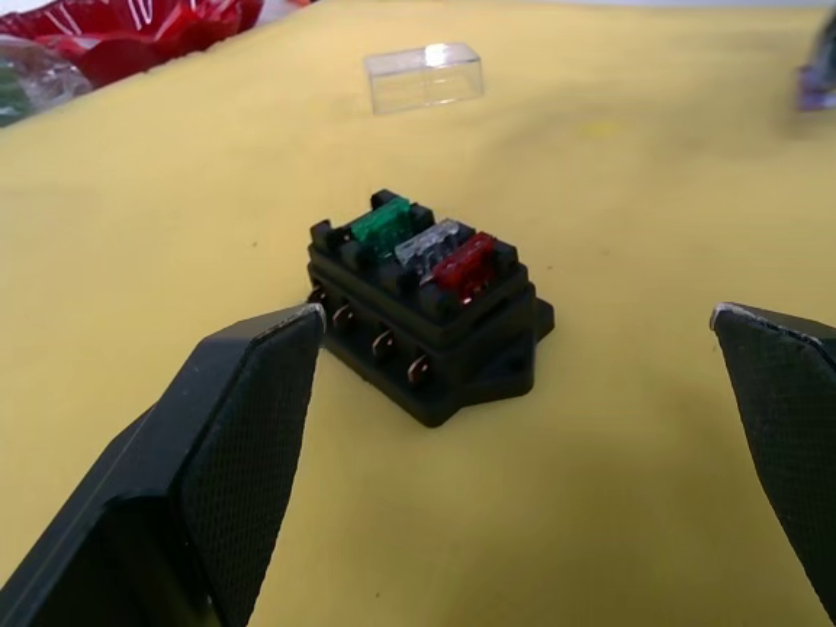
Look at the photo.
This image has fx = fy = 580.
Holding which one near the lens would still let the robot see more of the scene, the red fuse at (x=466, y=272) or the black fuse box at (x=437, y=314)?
The red fuse

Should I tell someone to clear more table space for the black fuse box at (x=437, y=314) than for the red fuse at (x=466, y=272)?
Yes

